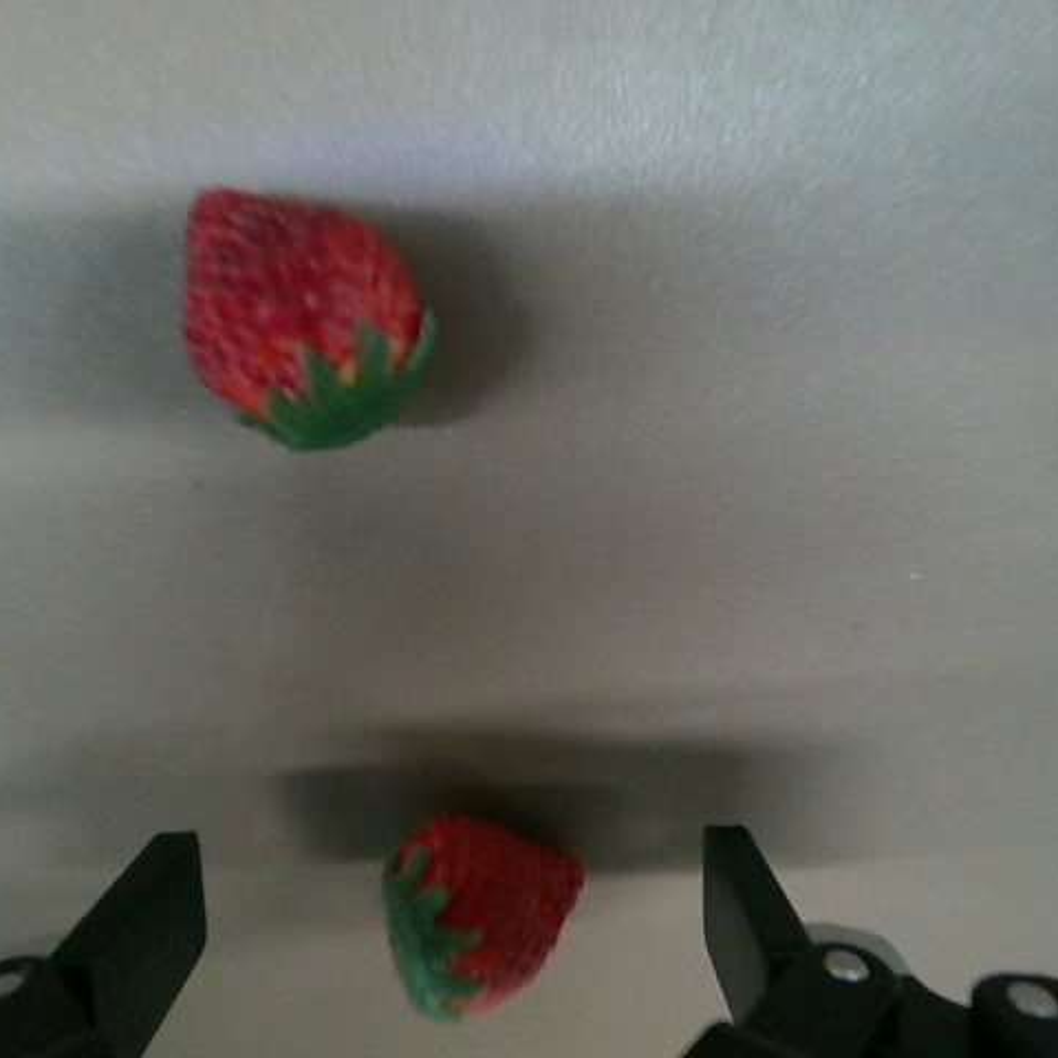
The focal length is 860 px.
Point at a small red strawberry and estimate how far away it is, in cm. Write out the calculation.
Pixel: (307, 329)
Endpoints: (183, 304), (428, 350)
Apparent span = √((428 - 183)² + (350 - 304)²) = 249 px
Actual span ≈ 3.0 cm
Distance from the camera = focal length × actual span / apparent span = 860 × 3.0 / 249 = 10.4 cm
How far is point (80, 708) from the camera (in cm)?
15.1
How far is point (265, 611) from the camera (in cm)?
14.2
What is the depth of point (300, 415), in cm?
10.5
